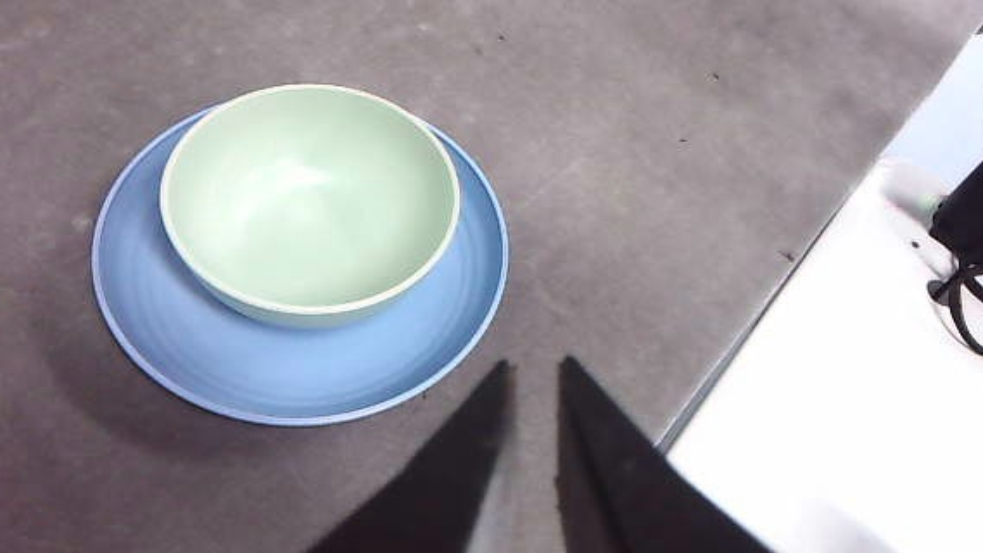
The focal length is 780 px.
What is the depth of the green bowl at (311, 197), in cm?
40.8
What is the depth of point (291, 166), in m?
0.44
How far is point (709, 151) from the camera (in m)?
0.54
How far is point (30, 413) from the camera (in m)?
0.34
